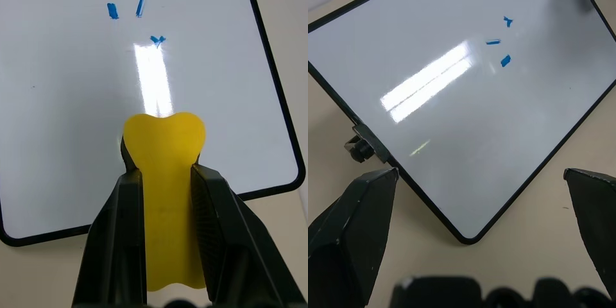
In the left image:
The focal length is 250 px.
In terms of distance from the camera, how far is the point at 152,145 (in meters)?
0.099

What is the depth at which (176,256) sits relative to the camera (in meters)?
0.089

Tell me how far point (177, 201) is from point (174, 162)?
15mm

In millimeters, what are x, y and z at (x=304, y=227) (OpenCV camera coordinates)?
(131, 63, 224)

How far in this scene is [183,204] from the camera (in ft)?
0.314

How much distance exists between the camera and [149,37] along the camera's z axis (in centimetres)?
19.2

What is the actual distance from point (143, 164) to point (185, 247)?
1.32 inches

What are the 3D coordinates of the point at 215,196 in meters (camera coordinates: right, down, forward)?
(0.018, 0.012, 0.074)

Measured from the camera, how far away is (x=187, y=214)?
0.311 ft

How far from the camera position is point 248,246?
62 millimetres

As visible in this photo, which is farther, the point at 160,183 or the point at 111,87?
the point at 111,87

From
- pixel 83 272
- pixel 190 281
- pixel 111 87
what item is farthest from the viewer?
pixel 111 87

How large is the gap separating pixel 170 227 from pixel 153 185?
0.053 ft

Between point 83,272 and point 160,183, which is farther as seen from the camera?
point 160,183

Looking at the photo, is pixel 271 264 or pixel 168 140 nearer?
pixel 271 264

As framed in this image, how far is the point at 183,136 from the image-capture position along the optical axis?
0.337 ft

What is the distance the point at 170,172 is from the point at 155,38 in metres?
0.135

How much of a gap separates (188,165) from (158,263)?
0.037m

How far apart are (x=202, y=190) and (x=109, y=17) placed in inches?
6.46

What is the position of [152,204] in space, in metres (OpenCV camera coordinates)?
(0.000, 0.019, 0.095)

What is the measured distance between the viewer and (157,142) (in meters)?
0.100

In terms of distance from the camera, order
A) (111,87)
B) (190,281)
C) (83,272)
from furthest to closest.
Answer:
(111,87) → (190,281) → (83,272)

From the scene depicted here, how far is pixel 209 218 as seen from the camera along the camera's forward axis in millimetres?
73
